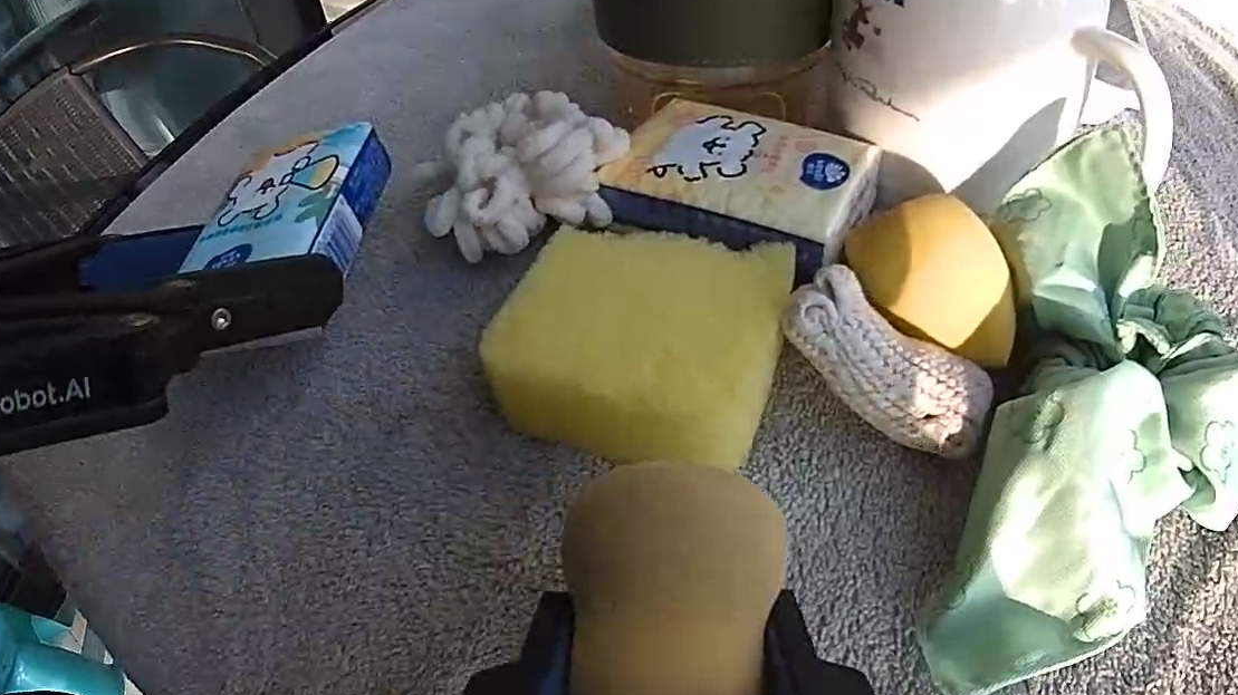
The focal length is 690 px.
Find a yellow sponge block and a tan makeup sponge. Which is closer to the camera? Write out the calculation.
Yellow sponge block: pixel (641, 345), depth ≈ 15.4 cm
Tan makeup sponge: pixel (674, 624), depth ≈ 9.7 cm
Depths: 9.7 < 15.4
Closer: tan makeup sponge
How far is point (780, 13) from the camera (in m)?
0.18
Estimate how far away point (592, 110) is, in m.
0.26
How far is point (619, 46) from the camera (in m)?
0.20
